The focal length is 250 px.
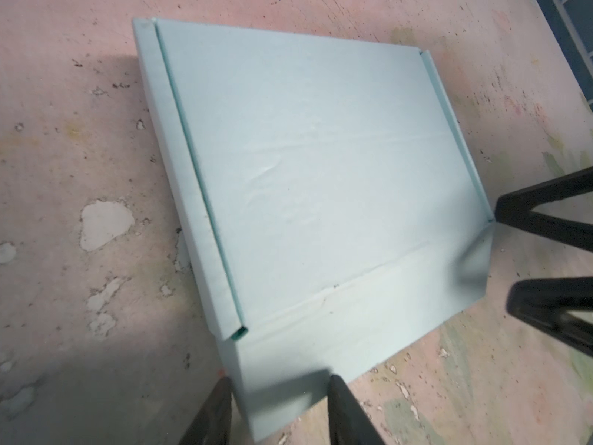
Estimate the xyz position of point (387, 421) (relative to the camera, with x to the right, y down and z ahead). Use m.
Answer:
(0.049, 0.100, 0.130)

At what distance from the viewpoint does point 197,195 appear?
0.079 metres

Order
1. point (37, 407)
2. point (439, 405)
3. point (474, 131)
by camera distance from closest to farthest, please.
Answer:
point (37, 407) → point (439, 405) → point (474, 131)

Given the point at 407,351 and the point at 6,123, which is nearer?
the point at 6,123

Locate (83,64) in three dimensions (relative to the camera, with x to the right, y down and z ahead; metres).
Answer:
(-0.099, -0.068, 0.114)

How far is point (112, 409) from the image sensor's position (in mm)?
82

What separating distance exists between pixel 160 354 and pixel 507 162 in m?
0.325

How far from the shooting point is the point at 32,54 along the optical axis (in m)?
0.106

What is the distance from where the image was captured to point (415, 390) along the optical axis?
14.4cm

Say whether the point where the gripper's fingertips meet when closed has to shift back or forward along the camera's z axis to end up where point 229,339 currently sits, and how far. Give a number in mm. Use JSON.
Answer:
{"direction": "back", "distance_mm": 17}

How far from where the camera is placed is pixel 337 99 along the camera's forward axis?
122 millimetres

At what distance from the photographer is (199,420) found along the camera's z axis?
0.066 m

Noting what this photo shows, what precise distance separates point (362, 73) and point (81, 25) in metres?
0.138

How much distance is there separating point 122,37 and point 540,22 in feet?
1.835

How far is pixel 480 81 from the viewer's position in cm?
28.4

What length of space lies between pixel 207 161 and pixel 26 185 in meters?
0.076

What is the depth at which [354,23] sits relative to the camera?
21.6 centimetres

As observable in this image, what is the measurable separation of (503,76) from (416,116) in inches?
9.93

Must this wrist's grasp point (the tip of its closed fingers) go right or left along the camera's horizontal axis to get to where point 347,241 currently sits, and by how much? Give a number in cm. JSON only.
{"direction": "right", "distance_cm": 2.8}

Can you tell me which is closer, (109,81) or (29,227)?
(29,227)

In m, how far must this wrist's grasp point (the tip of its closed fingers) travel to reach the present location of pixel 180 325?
0.046

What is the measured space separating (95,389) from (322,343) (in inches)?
3.35

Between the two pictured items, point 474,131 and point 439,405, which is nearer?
point 439,405

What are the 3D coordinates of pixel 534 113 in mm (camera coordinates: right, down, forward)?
(272, -115, 322)

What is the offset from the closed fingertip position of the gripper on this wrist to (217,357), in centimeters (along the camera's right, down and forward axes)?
(-2.7, -0.3, 1.3)

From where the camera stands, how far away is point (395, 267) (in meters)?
0.109

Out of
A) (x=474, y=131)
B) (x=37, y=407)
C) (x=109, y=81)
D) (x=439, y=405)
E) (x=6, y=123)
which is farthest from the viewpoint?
(x=474, y=131)
